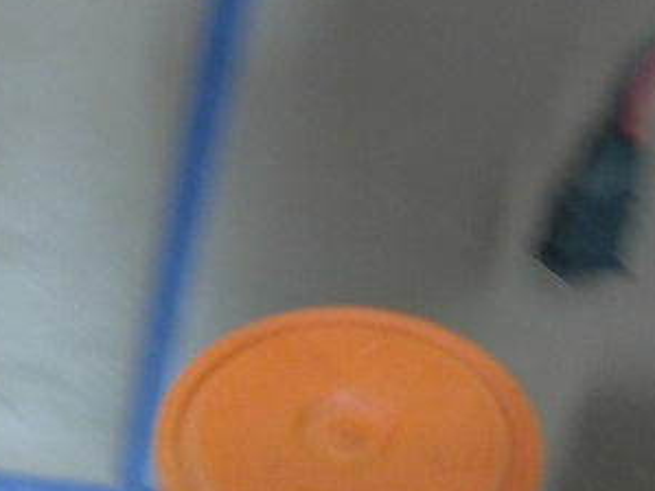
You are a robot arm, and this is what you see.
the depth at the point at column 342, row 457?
11.3 centimetres
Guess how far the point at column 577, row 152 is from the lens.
26.5 centimetres
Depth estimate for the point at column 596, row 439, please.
29.7 centimetres
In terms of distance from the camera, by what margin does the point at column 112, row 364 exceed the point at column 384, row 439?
15.8 centimetres
